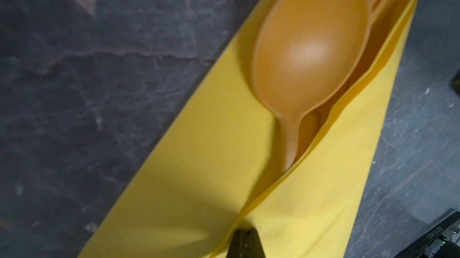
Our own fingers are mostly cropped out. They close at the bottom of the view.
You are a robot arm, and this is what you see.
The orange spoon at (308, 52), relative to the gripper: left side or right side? For the orange spoon at (308, 52), it's right.
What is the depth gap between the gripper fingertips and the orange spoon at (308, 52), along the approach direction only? Roughly 0.2 in ahead of the tips.
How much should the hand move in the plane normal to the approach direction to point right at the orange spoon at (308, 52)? It's 0.9 in to the right and 3.4 in up in the gripper's frame.
